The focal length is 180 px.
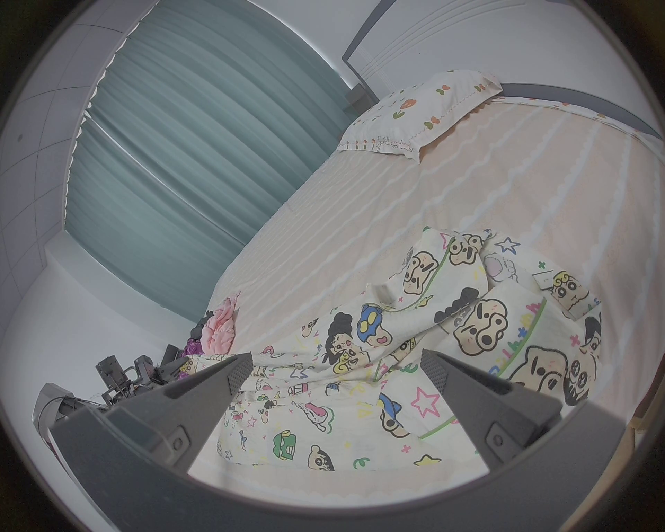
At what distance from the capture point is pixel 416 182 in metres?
0.317

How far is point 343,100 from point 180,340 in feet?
10.678

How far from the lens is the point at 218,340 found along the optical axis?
0.489 meters

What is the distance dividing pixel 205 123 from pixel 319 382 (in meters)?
1.765

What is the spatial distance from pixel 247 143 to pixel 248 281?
1.157 m

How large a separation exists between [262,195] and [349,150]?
37.82 inches

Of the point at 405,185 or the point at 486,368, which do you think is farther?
the point at 405,185

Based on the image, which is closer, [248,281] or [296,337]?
[296,337]

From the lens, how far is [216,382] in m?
0.058

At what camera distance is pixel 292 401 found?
8.55 inches

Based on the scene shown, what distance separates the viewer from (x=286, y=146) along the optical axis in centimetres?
125.6

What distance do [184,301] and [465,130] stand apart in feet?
9.521

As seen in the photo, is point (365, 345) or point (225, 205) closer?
point (365, 345)

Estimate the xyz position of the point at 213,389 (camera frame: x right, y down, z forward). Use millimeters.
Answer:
(-48, 50, 56)

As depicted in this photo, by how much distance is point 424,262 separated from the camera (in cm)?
18.5

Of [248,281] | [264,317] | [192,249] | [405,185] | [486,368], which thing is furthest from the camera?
[192,249]

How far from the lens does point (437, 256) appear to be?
0.565ft

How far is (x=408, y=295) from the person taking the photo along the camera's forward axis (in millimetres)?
194

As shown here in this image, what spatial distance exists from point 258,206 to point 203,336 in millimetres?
1266

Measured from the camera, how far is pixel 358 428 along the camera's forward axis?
0.148m

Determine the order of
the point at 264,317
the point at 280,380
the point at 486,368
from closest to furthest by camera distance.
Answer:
the point at 486,368 → the point at 280,380 → the point at 264,317

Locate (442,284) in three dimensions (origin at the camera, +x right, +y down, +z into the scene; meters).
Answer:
(0.107, 0.017, 0.157)

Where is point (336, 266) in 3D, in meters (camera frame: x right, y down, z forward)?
(0.008, 0.001, 0.350)
